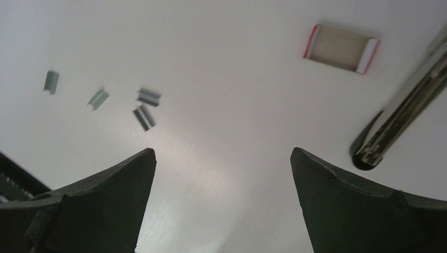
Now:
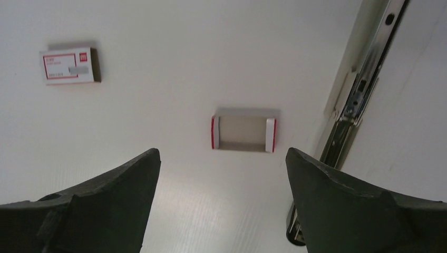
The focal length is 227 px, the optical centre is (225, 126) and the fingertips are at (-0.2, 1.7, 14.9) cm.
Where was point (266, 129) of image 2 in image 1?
[365, 50]
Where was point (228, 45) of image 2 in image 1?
out of view
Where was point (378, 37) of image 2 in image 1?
out of view
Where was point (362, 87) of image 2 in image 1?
out of view
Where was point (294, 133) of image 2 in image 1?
[389, 62]
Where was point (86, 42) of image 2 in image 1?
out of view
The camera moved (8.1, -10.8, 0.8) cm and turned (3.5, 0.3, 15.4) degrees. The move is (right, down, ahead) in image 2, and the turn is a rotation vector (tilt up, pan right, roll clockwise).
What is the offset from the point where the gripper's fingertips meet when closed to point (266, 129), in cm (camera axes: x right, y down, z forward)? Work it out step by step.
Match in image 1: (365, 50)
Lens distortion: small
With the camera's turn undone = (365, 50) rotated by (-3.5, -0.3, -15.4) degrees = (338, 32)
Shift in y = 32 - 129 = -97 px
Pixels from centre = 32 - 126 = -94 px
Depth = (focal length * move down - pixels from centre * move ahead) / shift = (227 * (-10.8) - (-94) * 0.8) / (-97) = (-2451.6 - (-75.2)) / (-97) = -2376.4 / (-97) = 24.5 cm
Right of the camera = (x - centre x) * depth / focal length = (266 - 225) * 24.5 / 227 = 4.4 cm
Down from the camera = (y - centre y) * depth / focal length = (129 - 126) * 24.5 / 227 = 0.3 cm
From the fingertips = (right, down, depth) - fingertips = (4.4, 0.3, 24.5) - (-0.2, 1.7, 14.9) = (4.6, -1.4, 9.6) cm
Between the fingers? no
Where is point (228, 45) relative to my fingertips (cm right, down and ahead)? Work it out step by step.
Match in image 1: out of view, so can't triangulate
Depth ≈ 23.6 cm
Right of the camera = (x - centre x) * depth / focal length = (228 - 225) * 23.6 / 227 = 0.3 cm
Down from the camera = (y - centre y) * depth / focal length = (45 - 126) * 23.6 / 227 = -8.4 cm
From the fingertips = (right, down, depth) - fingertips = (0.3, -8.4, 23.6) - (-0.2, 1.7, 14.9) = (0.5, -10.1, 8.7) cm
Between the fingers? no
